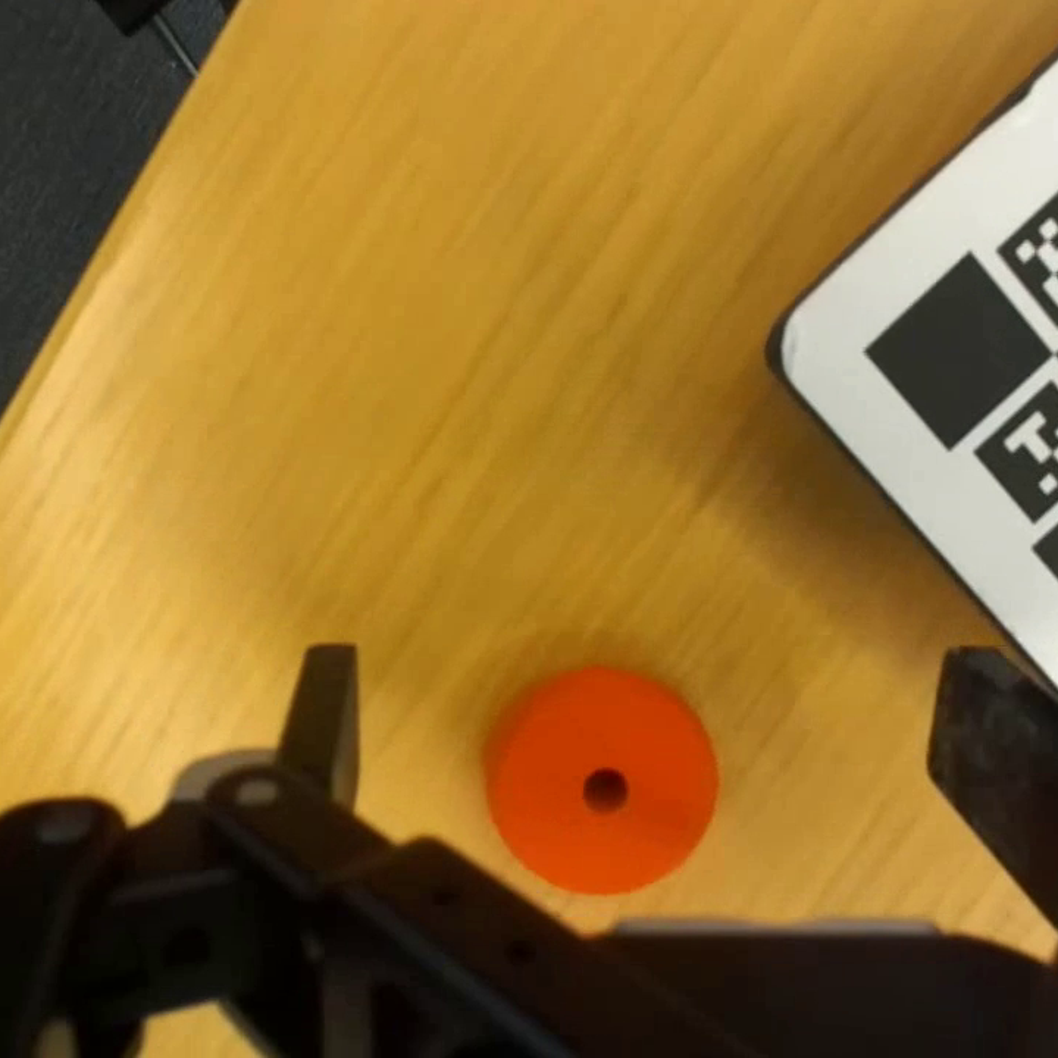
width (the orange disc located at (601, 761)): 3.6 centimeters
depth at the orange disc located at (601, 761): 17.1 centimeters
